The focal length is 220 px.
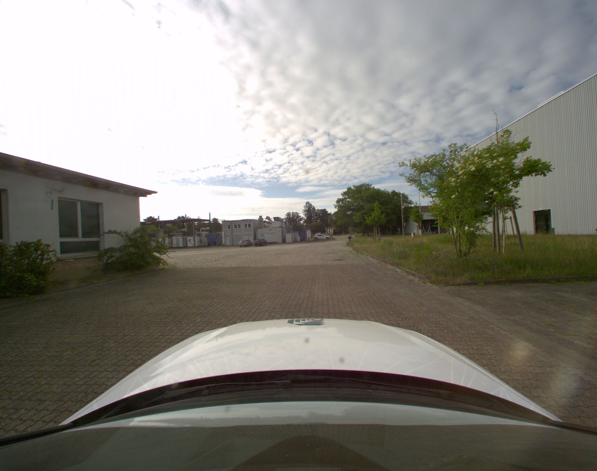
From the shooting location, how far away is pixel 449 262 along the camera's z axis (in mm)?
6803

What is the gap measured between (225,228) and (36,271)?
159 ft

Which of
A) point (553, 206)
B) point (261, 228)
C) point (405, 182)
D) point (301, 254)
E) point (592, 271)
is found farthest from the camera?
point (261, 228)

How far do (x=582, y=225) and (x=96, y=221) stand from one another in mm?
37943

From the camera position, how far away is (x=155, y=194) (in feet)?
40.5

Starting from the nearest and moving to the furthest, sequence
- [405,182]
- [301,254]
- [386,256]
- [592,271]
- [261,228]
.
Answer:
[592,271]
[405,182]
[386,256]
[301,254]
[261,228]

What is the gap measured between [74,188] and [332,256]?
1339 centimetres

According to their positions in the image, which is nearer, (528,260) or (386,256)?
(528,260)

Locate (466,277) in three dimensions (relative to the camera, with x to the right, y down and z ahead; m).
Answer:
(4.43, 1.15, 6.06)

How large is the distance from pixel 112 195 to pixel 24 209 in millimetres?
3270

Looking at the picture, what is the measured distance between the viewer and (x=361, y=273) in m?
8.18

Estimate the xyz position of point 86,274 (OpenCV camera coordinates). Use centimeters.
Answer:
(-885, 162, 913)

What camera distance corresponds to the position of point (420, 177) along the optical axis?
8249 millimetres

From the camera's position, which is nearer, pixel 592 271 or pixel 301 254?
pixel 592 271

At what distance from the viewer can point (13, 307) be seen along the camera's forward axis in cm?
540

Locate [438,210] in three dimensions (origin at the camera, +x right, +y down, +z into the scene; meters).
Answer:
(4.59, -0.80, 7.54)

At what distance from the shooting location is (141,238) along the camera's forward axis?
1058 cm

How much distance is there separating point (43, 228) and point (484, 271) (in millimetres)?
14271

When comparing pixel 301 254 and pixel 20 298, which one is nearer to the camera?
pixel 20 298

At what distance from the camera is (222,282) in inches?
303

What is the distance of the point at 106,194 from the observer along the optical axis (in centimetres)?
1017

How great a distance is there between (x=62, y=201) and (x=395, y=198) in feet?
226

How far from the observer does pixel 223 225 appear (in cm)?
5216
